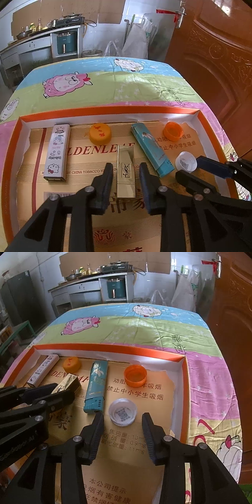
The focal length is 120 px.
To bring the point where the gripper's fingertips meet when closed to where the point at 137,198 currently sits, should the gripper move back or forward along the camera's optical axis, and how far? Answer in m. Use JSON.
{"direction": "back", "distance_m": 0.019}

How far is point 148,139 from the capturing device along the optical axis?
0.150 m

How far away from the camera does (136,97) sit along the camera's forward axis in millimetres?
228

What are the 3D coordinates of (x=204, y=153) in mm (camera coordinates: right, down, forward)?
(128, 42, 160)

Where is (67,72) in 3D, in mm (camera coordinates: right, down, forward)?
(-158, -151, 276)

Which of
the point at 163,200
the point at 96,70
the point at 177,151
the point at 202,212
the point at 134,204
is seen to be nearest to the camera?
the point at 202,212

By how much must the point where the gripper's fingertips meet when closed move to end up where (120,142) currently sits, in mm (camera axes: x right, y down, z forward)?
(-9, -23, 28)

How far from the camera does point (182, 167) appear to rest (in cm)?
12.9

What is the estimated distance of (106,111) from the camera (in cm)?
15.6

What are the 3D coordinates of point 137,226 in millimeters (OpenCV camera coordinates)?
(12, 103, 90)

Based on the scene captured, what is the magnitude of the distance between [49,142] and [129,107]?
11.5 centimetres

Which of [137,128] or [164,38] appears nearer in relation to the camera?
[137,128]

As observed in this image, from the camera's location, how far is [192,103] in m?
0.257

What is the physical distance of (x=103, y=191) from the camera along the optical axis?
76mm

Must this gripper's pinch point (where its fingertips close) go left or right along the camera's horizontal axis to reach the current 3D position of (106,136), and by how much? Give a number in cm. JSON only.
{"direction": "left", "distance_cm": 2.5}

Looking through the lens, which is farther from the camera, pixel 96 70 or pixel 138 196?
pixel 96 70

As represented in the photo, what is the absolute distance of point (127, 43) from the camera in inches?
43.54

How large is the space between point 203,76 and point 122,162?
63.6 centimetres

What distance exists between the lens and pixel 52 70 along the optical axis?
285 mm

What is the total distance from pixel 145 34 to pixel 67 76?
42.44 inches

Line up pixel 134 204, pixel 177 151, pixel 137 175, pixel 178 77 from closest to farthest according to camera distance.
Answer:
pixel 134 204, pixel 137 175, pixel 177 151, pixel 178 77

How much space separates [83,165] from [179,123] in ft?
0.541

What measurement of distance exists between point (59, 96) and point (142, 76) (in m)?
0.208

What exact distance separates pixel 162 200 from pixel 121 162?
0.203 ft

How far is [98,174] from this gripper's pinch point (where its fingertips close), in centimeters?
3.3

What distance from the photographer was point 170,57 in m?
0.718
